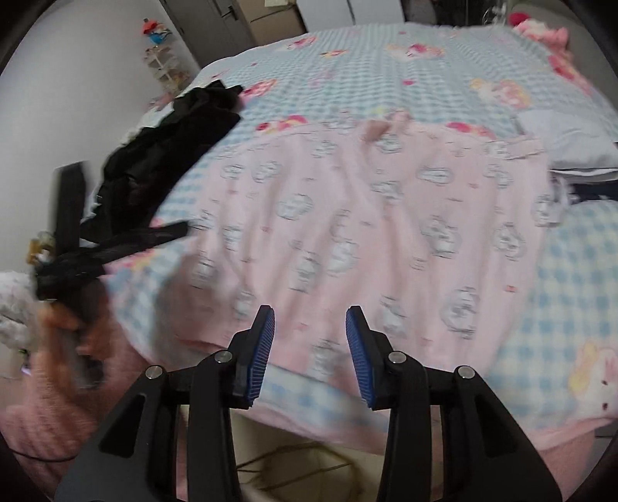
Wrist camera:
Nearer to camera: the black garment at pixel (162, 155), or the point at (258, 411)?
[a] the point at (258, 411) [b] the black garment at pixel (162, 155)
[a] the point at (258, 411)
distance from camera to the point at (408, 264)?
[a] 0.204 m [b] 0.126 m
[a] 0.204 m
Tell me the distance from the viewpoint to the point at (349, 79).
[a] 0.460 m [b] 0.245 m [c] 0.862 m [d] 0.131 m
[a] 0.460 m
